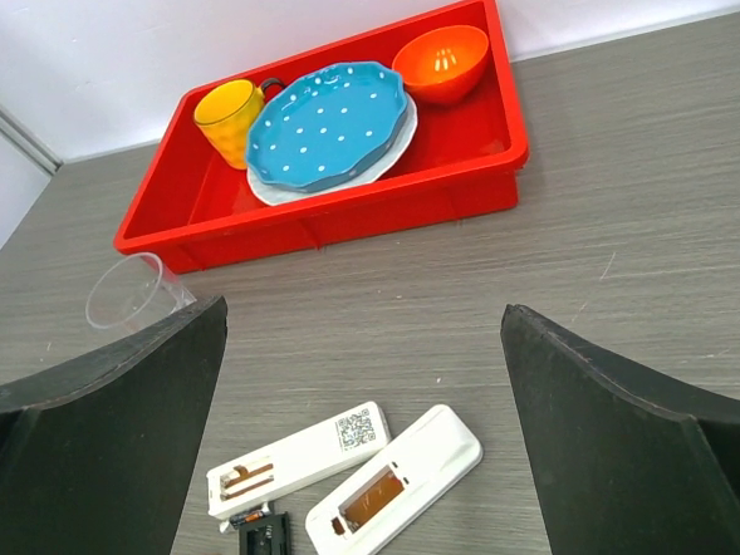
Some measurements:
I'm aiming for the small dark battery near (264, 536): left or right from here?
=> Left, judging by the image.
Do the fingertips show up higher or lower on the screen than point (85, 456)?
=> In the picture, the fingertips appear higher than point (85, 456).
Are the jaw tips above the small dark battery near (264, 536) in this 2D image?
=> Yes.
